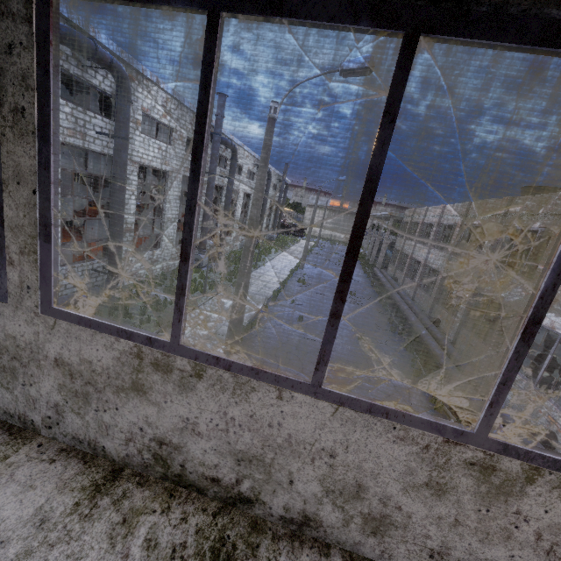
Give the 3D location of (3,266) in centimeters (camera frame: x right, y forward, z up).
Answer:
(-147, 149, 8)

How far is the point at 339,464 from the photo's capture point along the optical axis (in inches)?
52.9

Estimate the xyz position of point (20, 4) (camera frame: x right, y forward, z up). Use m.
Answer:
(-1.08, 1.16, 1.14)

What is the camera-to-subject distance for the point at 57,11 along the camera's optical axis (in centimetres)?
118

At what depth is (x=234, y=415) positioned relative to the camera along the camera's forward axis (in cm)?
140

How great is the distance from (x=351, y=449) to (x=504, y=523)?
725 millimetres

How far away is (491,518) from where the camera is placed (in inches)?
49.3

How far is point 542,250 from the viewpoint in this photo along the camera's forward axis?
2580 cm

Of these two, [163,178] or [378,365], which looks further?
[163,178]

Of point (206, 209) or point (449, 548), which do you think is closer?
point (449, 548)

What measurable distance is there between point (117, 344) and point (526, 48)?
2.03m

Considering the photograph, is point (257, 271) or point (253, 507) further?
point (257, 271)

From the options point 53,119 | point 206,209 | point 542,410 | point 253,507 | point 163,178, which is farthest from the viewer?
point 206,209

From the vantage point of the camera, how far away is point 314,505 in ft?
4.68

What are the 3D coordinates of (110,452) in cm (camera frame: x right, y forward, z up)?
(-99, 163, -100)

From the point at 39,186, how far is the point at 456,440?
7.31ft

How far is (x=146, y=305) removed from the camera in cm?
1453

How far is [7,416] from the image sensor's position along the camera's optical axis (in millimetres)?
1730

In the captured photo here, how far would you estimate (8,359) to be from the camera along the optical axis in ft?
5.32

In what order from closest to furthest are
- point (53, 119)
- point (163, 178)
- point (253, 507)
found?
1. point (53, 119)
2. point (253, 507)
3. point (163, 178)

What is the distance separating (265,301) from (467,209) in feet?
47.8

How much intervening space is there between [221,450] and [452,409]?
12328mm

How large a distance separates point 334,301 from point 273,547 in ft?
4.21
